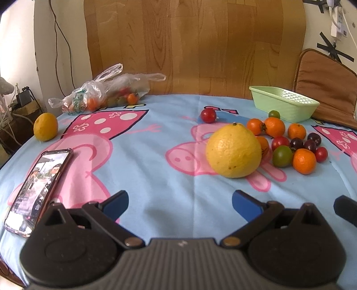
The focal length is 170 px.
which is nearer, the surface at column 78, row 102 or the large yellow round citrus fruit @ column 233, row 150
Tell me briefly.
The large yellow round citrus fruit @ column 233, row 150 is the nearer one.
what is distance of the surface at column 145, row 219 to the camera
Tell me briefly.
The surface at column 145, row 219 sits about 149 mm away.
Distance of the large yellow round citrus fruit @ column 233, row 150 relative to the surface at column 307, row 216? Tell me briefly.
roughly 102 mm
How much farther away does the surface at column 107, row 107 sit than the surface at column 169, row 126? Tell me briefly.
Close to 119 mm.
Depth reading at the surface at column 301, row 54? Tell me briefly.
About 379 mm from the camera.
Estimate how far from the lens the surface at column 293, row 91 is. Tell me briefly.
Its depth is about 461 mm.
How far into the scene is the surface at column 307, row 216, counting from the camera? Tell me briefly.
About 73 mm from the camera.
